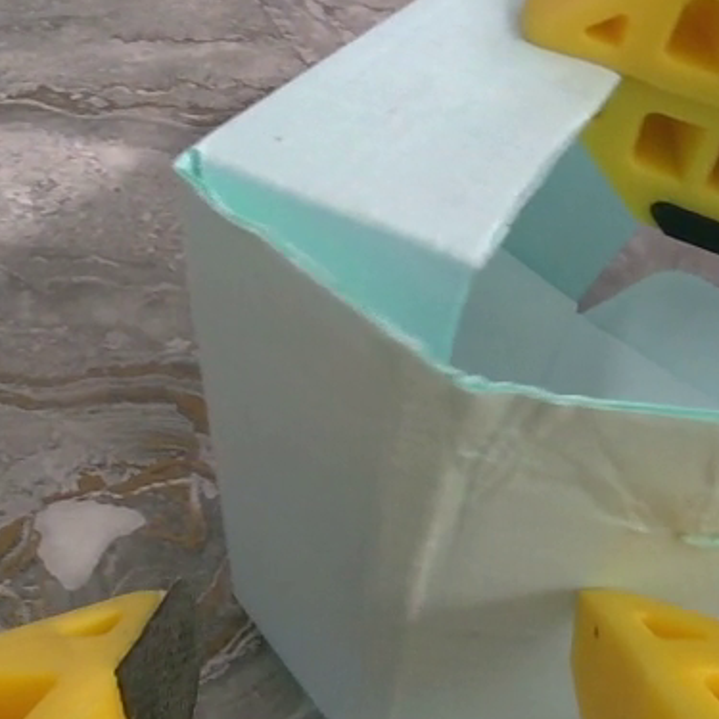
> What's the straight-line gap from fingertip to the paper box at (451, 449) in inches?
1.2
